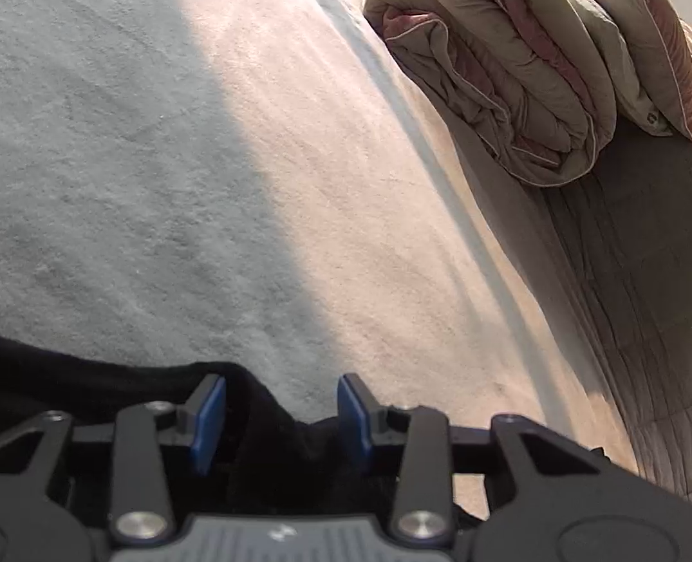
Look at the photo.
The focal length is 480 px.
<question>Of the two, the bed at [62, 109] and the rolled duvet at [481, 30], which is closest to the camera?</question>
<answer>the bed</answer>
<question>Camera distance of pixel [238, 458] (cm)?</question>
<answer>roughly 14.5 cm</answer>
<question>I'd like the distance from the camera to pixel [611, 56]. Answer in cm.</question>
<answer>roughly 65.7 cm</answer>
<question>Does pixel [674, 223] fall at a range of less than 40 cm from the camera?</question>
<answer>nope</answer>
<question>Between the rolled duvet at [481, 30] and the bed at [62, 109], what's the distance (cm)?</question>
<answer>roughly 63.5 cm</answer>
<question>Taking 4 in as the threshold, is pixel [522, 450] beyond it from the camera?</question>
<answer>nope</answer>
